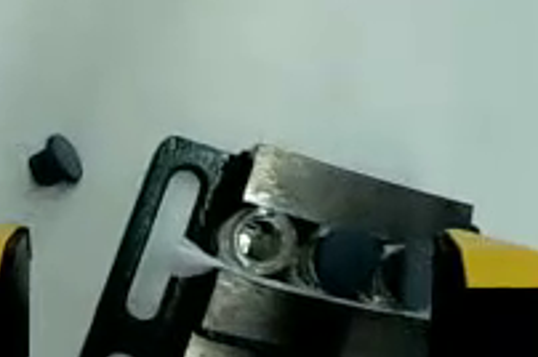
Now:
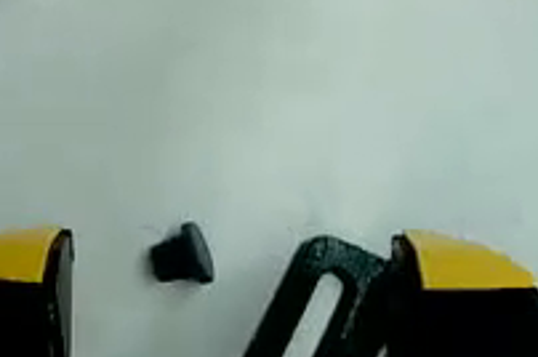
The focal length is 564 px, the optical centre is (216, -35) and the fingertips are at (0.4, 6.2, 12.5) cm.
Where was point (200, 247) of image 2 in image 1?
[63, 154]
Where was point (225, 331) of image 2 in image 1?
[101, 228]
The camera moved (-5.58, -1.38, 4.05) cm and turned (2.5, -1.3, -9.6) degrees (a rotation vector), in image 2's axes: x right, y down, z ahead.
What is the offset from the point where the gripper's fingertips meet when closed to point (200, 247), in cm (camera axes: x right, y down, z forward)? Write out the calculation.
Match in image 1: (63, 154)
Lens distortion: too large to triangulate
Estimated depth ≈ 14.4 cm
Right of the camera ≈ -0.5 cm
Down from the camera ≈ 7.9 cm
Offset = (right, down, depth) − fingertips = (-0.5, 7.9, 14.4) − (0.4, 6.2, 12.5) = (-0.9, 1.7, 1.9) cm
Is that point where the fingertips would close? no
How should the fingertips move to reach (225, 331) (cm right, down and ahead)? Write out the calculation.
Match in image 1: (101, 228)
Lens distortion: too large to triangulate
Estimated depth ≈ 14.1 cm
Right of the camera ≈ 0.3 cm
Down from the camera ≈ 10.8 cm
Offset = (right, down, depth) − fingertips = (0.3, 10.8, 14.1) − (0.4, 6.2, 12.5) = (-0.1, 4.6, 1.6) cm
Is that point where the fingertips would close? no
